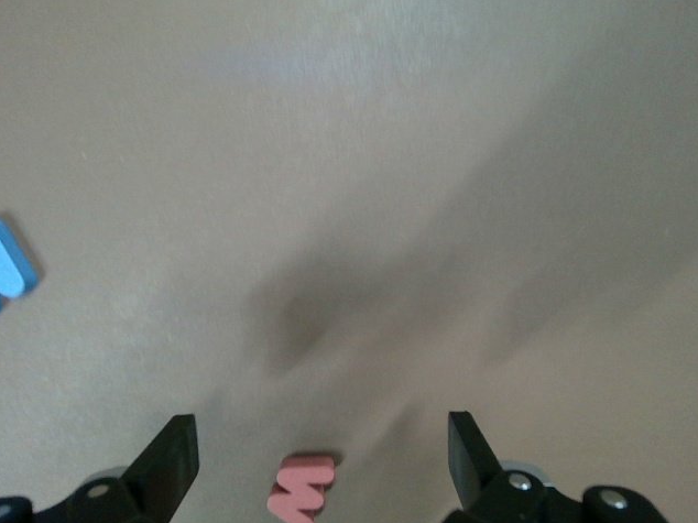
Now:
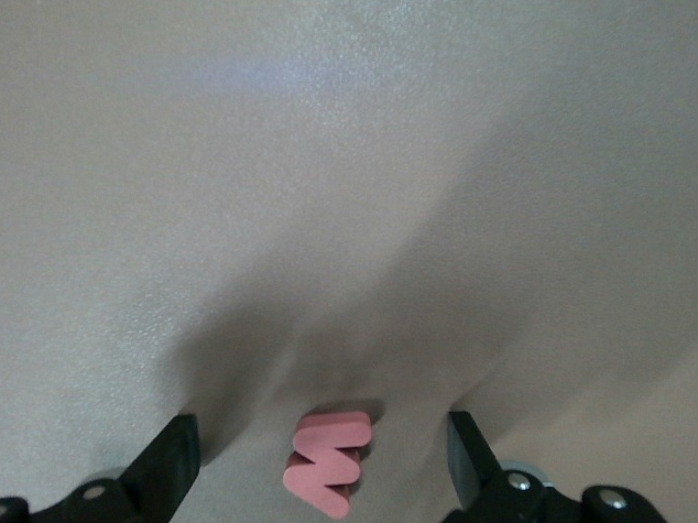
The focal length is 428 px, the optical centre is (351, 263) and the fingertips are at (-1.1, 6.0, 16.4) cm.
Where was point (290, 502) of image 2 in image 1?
[269, 519]
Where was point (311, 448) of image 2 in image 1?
[289, 482]
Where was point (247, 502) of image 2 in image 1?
[237, 517]
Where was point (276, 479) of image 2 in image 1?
[262, 502]
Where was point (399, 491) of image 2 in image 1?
[350, 516]
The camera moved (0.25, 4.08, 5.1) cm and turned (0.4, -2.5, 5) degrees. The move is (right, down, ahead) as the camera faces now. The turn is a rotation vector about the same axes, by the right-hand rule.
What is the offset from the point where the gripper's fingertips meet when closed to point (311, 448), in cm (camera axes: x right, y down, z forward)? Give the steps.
Same point in image 1: (289, 482)
Lens distortion: small
With the camera's turn undone = (289, 482) rotated by (-0.4, 2.5, -5) degrees = (327, 489)
Parallax in y = 489 − 448 = 41 px
Pixels from centre = 489 − 263 = 226 px
Depth = (focal length × move down − pixels from centre × move ahead) / parallax = (428 × 4.08 − 226 × 5.1) / 41 = (1746.24 − 1152.6) / 41 = 593.64 / 41 = 14.5 cm
Right of the camera = (x − centre x) × depth / focal length = (311 − 351) × 14.5 / 428 = -1.4 cm
Down from the camera = (y − centre y) × depth / focal length = (448 − 263) × 14.5 / 428 = 6.3 cm
Offset = (right, down, depth) − fingertips = (-1.4, 6.3, 14.5) − (-1.1, 6.0, 16.4) = (-0.3, 0.3, -1.9) cm
Would the fingertips close on that exact spot? yes
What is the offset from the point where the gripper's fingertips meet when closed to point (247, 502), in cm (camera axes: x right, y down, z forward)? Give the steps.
Same point in image 1: (237, 517)
Lens distortion: small
With the camera's turn undone = (237, 517) rotated by (-0.4, 2.5, -5) degrees = (279, 527)
Parallax in x = 279 − 247 = 32 px
Pixels from centre = 279 − 351 = -72 px
Depth = (focal length × move right − pixels from centre × move ahead) / parallax = (428 × 0.25 − (-72) × 5.1) / 32 = (107 − (-367.2)) / 32 = 474.2 / 32 = 14.8 cm
Right of the camera = (x − centre x) × depth / focal length = (247 − 351) × 14.8 / 428 = -3.6 cm
Down from the camera = (y − centre y) × depth / focal length = (502 − 263) × 14.8 / 428 = 8.3 cm
Offset = (right, down, depth) − fingertips = (-3.6, 8.3, 14.8) − (-1.1, 6.0, 16.4) = (-2.5, 2.3, -1.6) cm
Would the fingertips close on that exact spot? no
